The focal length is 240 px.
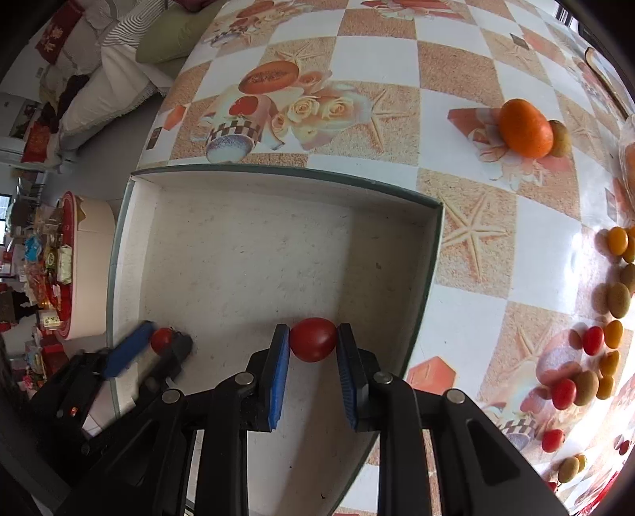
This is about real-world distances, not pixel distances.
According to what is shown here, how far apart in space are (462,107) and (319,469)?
0.870ft

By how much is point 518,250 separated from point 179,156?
0.846 feet

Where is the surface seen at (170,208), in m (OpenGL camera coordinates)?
(-0.113, 0.050, -0.168)

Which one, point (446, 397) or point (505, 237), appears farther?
point (505, 237)

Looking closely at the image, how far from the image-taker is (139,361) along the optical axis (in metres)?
0.179

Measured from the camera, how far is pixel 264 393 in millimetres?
71

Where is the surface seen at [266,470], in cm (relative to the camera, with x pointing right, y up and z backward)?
(-3.5, -15.4, -14.0)

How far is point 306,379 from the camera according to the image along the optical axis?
0.133 metres

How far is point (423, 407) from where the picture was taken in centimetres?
6.5

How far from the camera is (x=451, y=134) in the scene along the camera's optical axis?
0.115 m

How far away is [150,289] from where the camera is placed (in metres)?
0.172

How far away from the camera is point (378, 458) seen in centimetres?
12.4

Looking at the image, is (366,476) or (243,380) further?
(366,476)

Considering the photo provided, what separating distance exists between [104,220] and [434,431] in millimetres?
1342

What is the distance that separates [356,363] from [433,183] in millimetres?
104

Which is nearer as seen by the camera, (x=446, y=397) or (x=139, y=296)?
(x=446, y=397)

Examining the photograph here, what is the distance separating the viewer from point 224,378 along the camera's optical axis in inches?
5.87
